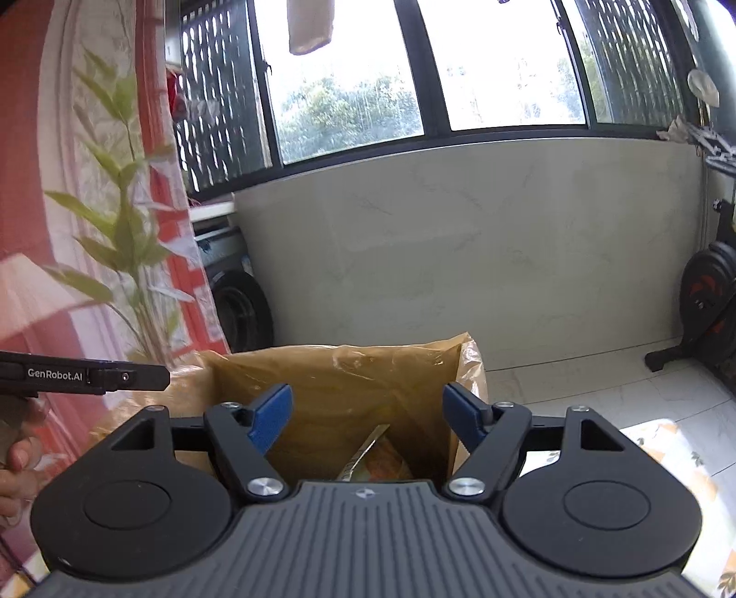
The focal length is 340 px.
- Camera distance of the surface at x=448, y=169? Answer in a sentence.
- Along the camera's viewing axis, the surface at x=448, y=169 is 1.21 m out.
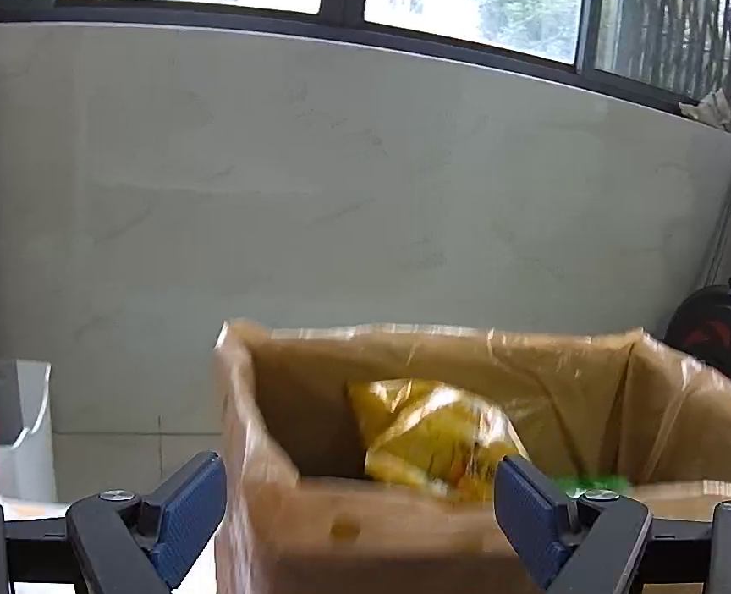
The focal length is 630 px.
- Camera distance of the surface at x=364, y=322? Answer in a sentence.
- Along the camera's viewing axis, the surface at x=364, y=322 is 1.58 m out.
